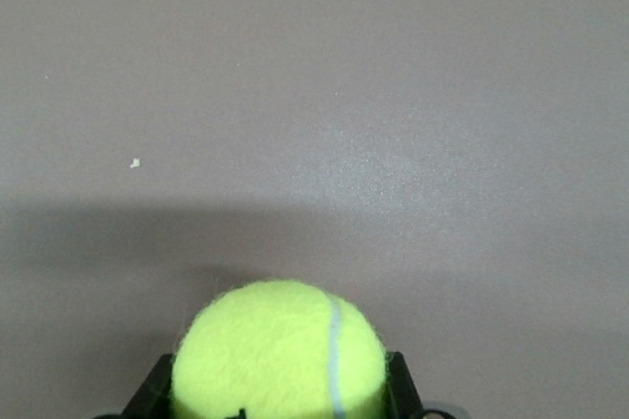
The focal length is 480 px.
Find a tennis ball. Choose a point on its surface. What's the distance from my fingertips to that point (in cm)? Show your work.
Where the fingertips would meet: pixel (281, 374), depth ≈ 16.4 cm
Tennis ball: pixel (278, 368), depth ≈ 12.5 cm
Forward = object depth - fingertip depth = 12.5 - 16.4 = -3.9 cm
Right of the fingertips ≈ 0.2 cm
Down from the fingertips ≈ -1.6 cm
Straight-line distance = sqrt(forward^2 + right^2 + down^2) = sqrt((-3.9)^2 + 0.2^2 + (-1.6)^2) = 4.2 cm
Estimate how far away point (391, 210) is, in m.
0.23
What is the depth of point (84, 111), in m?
0.22
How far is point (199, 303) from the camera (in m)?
0.22
